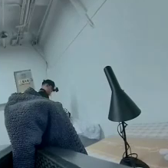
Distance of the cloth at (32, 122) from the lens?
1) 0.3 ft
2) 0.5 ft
1) 0.3 ft
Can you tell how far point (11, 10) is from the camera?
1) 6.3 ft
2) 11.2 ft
1) 6.3 ft
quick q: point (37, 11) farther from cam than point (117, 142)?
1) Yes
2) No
1) Yes
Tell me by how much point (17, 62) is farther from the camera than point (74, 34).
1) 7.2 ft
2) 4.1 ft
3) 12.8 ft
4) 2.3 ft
4) 2.3 ft
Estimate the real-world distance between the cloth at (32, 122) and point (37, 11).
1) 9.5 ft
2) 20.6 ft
1) 9.5 ft
